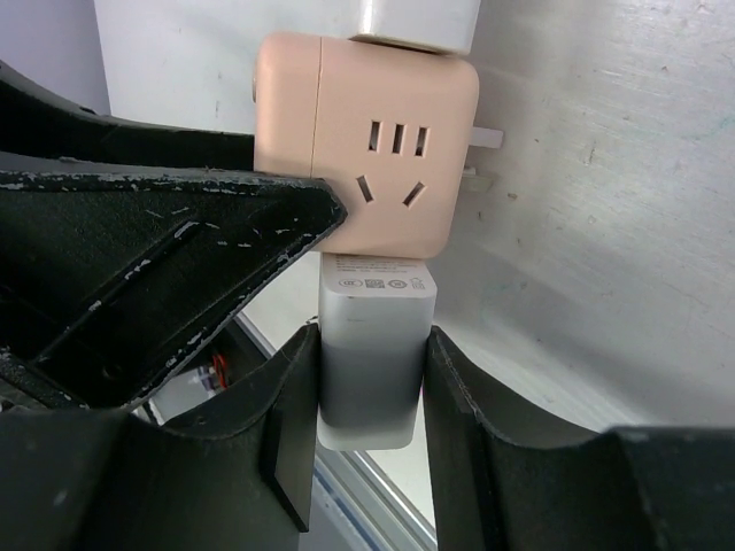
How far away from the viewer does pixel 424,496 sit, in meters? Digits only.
0.243
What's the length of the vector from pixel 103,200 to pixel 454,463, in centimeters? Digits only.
9.0
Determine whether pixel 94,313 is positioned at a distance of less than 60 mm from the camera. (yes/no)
no
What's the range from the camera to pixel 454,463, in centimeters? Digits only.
8.2
